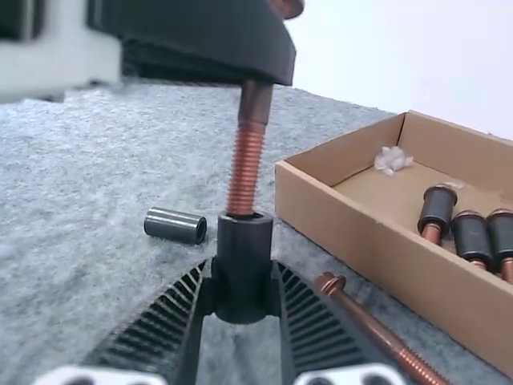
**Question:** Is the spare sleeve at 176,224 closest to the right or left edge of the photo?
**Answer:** left

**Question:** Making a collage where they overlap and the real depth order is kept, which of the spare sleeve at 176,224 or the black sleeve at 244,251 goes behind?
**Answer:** the spare sleeve

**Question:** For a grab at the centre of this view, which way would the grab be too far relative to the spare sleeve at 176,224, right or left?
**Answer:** right

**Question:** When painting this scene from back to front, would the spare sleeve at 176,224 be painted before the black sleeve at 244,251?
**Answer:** yes

